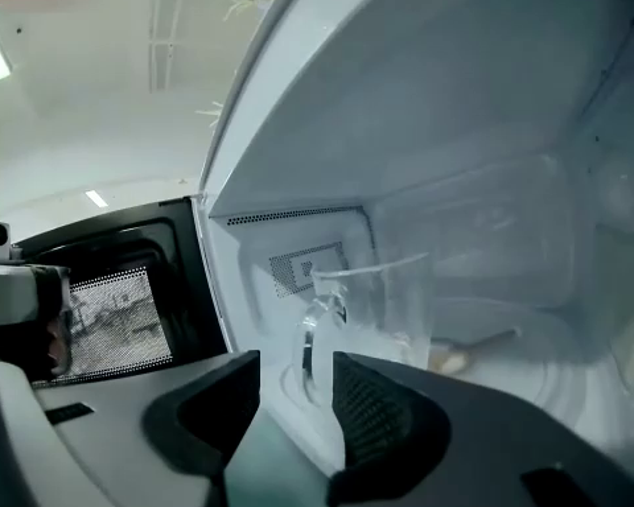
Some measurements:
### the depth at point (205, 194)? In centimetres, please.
~16.9 cm

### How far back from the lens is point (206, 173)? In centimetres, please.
~14.4 cm

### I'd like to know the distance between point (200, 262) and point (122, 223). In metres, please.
~0.089 m

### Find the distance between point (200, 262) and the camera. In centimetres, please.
~18.2 cm

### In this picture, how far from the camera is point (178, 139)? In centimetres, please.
~197.1 cm

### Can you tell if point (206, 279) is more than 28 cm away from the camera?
No

